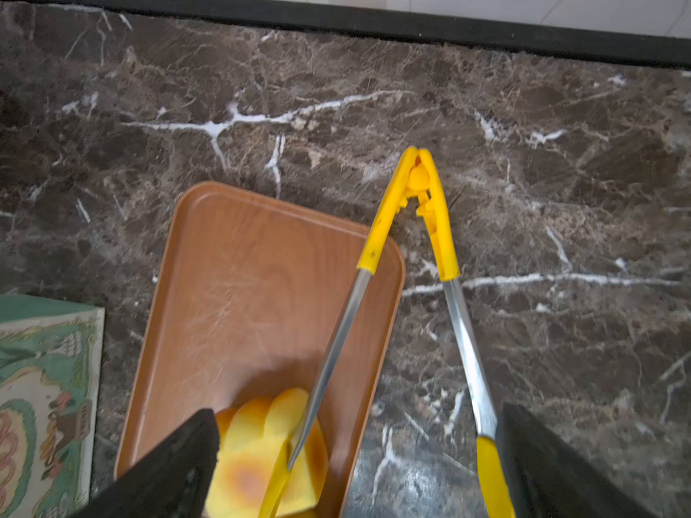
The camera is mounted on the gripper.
<question>the surface at (475,263) further than 0.5 meters from cam
(Y/N)</question>
<answer>N</answer>
<question>Based on this photo, what's the distance between the surface at (570,212) and the surface at (503,217) (m)? No need to be exact. Answer in a sentence.</question>
<answer>Taking depth into account, the surface at (570,212) and the surface at (503,217) are 0.05 meters apart.</answer>
<question>Tell which is farther away: the surface at (570,212) or the surface at (161,290). Answer in a sentence.</question>
<answer>Checking the surface at (570,212) against the surface at (161,290), the farther from the camera turns out to be the surface at (161,290).</answer>
<question>What's the camera's distance to the surface at (142,157) (m)? No need to be exact. Tell me briefly.</question>
<answer>The surface at (142,157) sits 0.30 meters from the camera.</answer>
<question>The surface at (30,324) is how far from the camera (m)? No need to be exact. Answer in a sentence.</question>
<answer>The z-distance from the camera to the surface at (30,324) is 0.25 meters.</answer>
<question>Work out how far the surface at (475,263) is from the surface at (142,157). (Unit: m) No need to be exact. Answer in a sentence.</question>
<answer>Between the surface at (475,263) and the surface at (142,157), the distance is 0.34 meters.</answer>
<question>distance camera the surface at (503,217)
(Unit: m) No need to be exact. Answer in a sentence.</question>
<answer>From the lens, the surface at (503,217) is about 0.25 meters away.</answer>
<question>how far away is the surface at (319,115) from the camera in this shot
(Unit: m) No need to be exact. Answer in a sentence.</question>
<answer>The surface at (319,115) has a depth from the camera of 0.27 meters.</answer>
